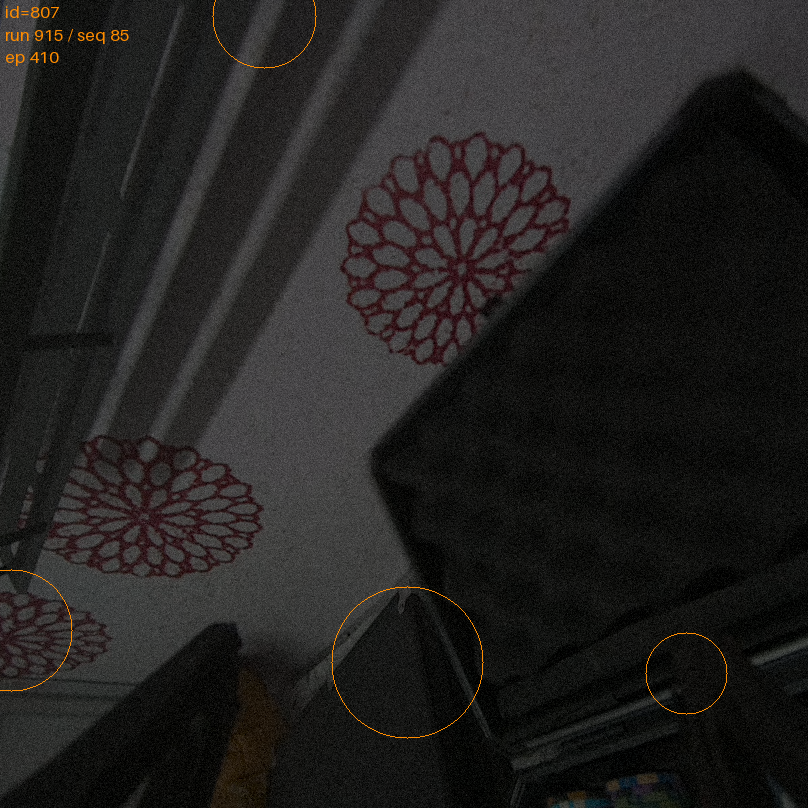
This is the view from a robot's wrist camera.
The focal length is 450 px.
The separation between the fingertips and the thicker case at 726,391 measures 193 mm.
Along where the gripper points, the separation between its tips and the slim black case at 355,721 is 179 mm.
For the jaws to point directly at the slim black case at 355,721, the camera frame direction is down.
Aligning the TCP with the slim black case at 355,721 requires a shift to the left.
